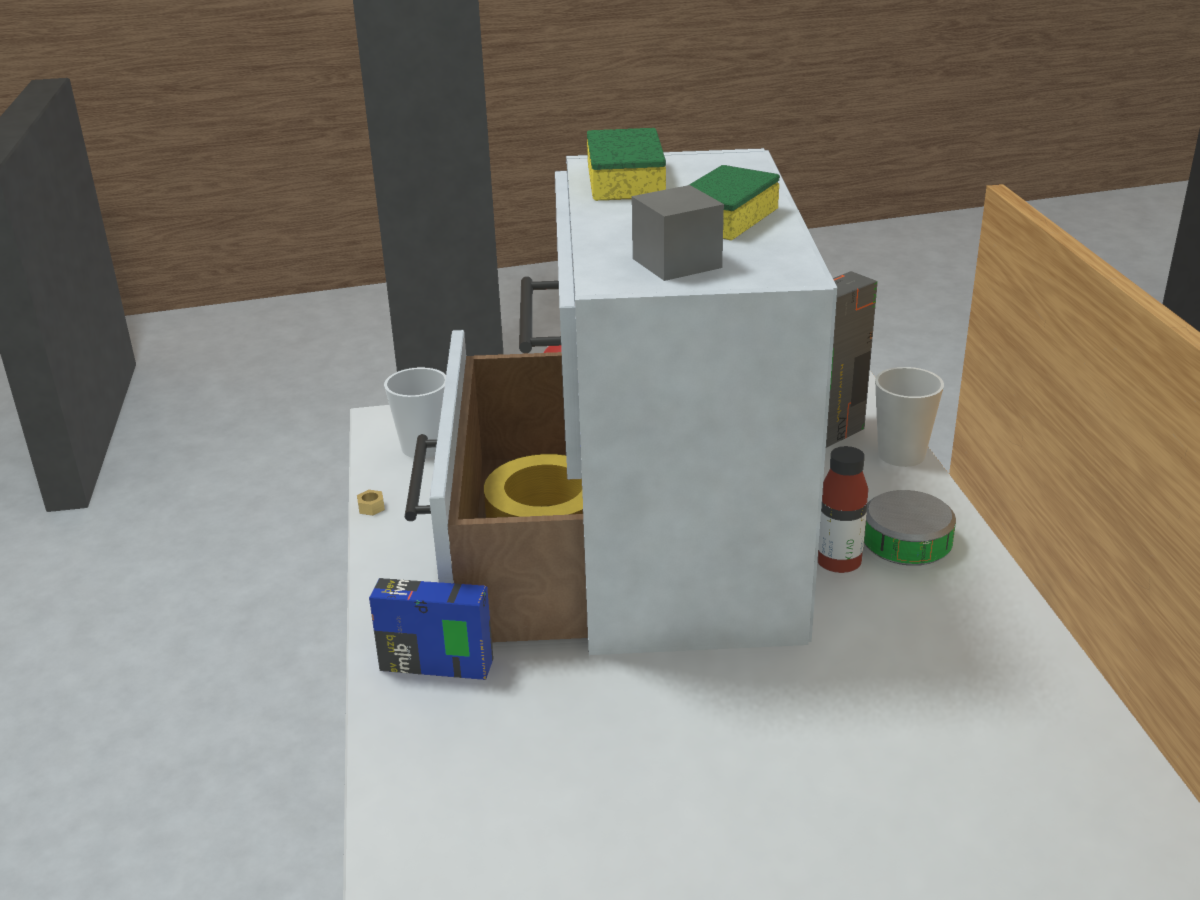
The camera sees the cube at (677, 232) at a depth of 0.95m.
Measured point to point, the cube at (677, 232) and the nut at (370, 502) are 0.50m apart.
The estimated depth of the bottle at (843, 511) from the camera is 1.16m.
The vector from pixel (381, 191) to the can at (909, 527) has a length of 1.81m.
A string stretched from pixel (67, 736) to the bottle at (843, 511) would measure 1.68m.
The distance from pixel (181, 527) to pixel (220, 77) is 1.43m.
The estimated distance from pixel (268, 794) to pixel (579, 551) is 1.31m.
